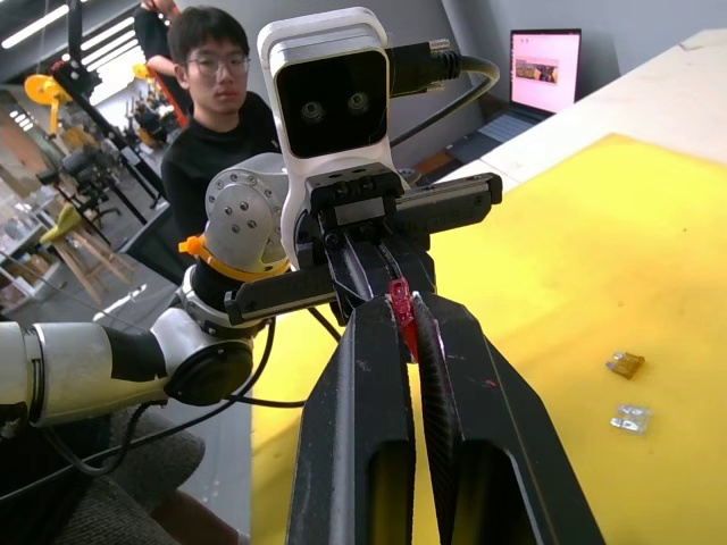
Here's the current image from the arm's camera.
- For the log: distance between point (377, 110) and point (370, 323)? In centimetres, please.
- around 11.9 cm
- Is point (144, 355) out past 10 cm from the camera? Yes or no?
- yes
- Point (207, 367): less than 20 cm from camera? Yes or no?
- no
- Where along the depth axis is point (367, 119), counting from the camera? In centimetres, please.
- around 17.7 cm
- point (544, 304) further than 30 cm from cam
Yes or no?
- yes
- Tell me if point (370, 323) is farther away than point (201, 148). Yes or no?
- no
